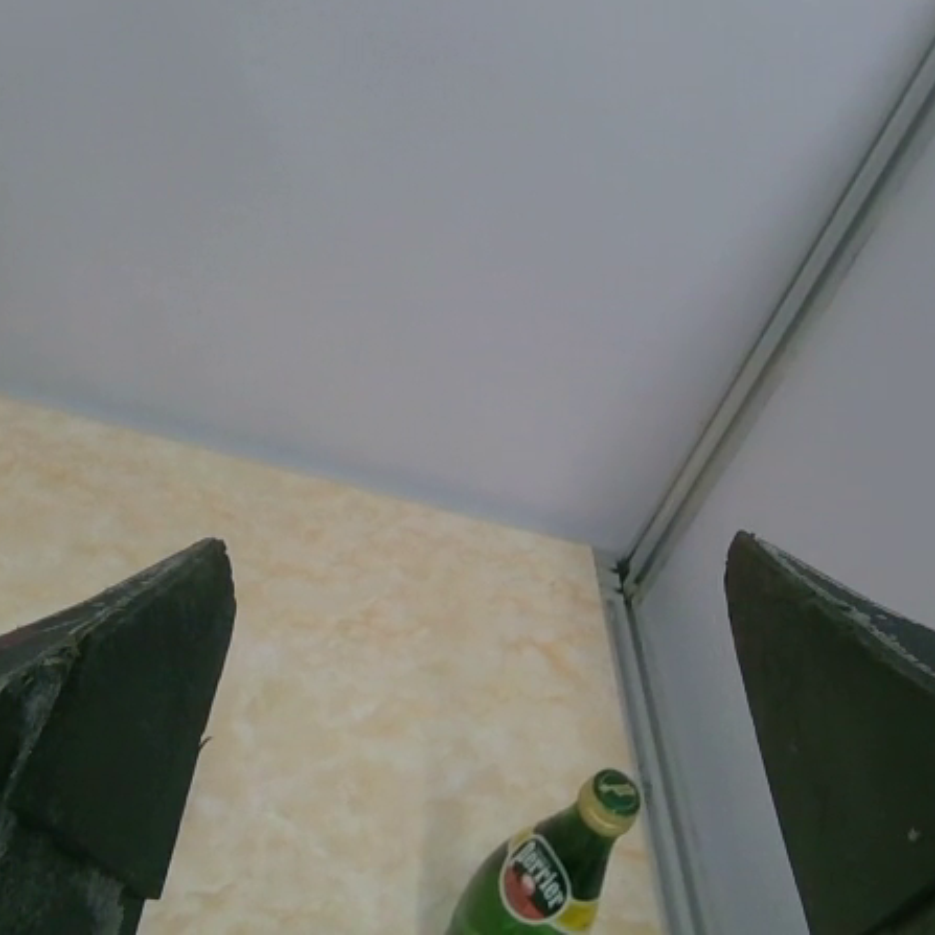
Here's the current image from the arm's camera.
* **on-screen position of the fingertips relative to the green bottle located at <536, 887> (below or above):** Above.
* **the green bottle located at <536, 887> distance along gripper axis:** 1.0 centimeters.
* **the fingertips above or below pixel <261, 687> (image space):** Above.
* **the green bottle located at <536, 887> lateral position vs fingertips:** 2.1 centimeters right.
